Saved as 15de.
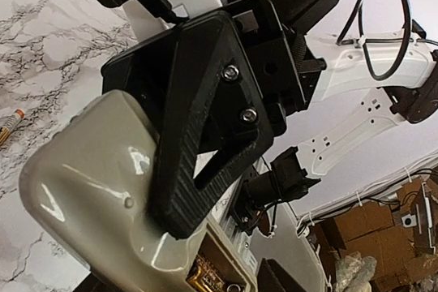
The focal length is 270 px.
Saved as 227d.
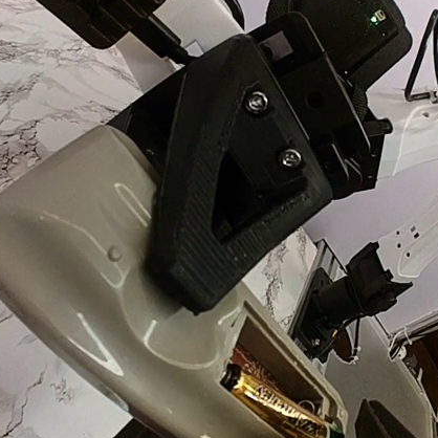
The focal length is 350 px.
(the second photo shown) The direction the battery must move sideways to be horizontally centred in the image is left.
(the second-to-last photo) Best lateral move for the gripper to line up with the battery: left.
